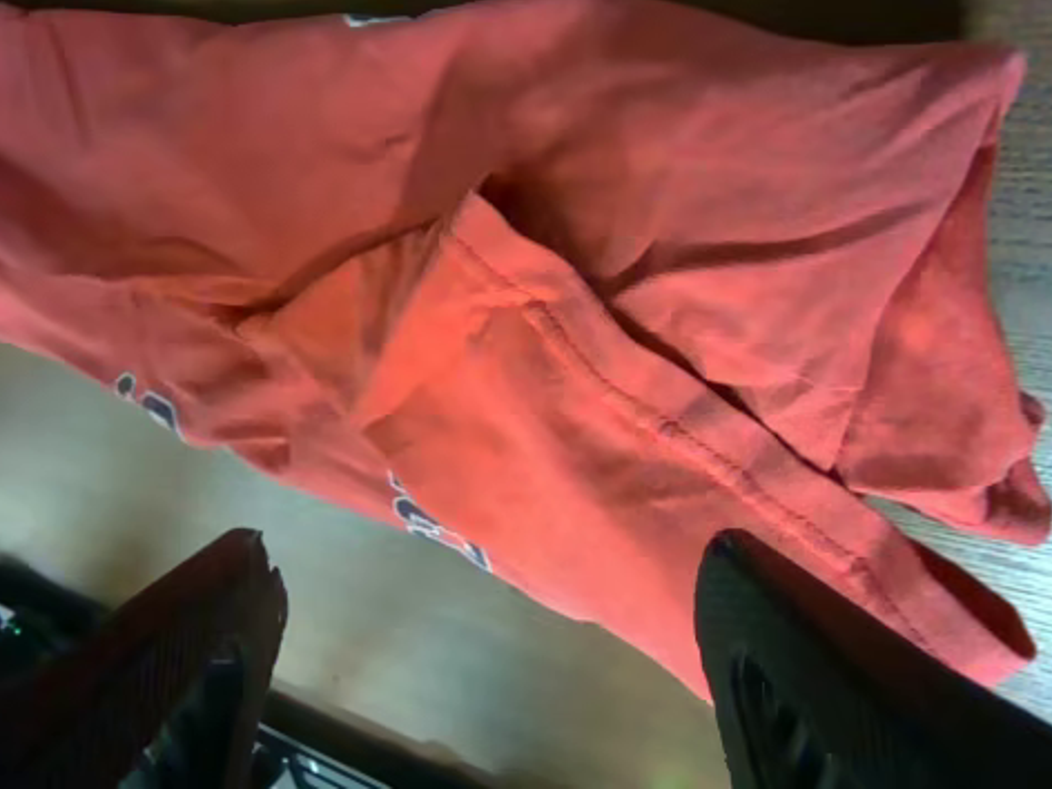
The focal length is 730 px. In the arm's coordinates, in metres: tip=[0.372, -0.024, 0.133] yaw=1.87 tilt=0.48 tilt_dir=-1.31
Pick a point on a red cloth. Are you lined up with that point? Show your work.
Red cloth: at (524, 250)
Going straight down, the gripper lands at: (666, 399)
Offset right in the picture ~ -0.034 m
Offset up in the picture ~ 0.032 m
Picture right, in the arm's axes = (cos(yaw), sin(yaw)) = (cos(1.87), sin(1.87)) = (-0.295, 0.956)
Picture up, in the arm's axes = (-sin(yaw), cos(yaw)) = (-0.956, -0.295)
Move = offset right * picture right + offset up * picture up = -0.034 * (-0.295, 0.956) + 0.032 * (-0.956, -0.295) = (-0.021, -0.042) m
New position = tip + move = (0.372, -0.024) + (-0.021, -0.042) = (0.351, -0.066) m
Distance to move = sqrt((-0.021)**2 + (-0.042)**2) = 0.047 m
Lined up (within 0.02 m)? 0.047 >= 0.02, so no
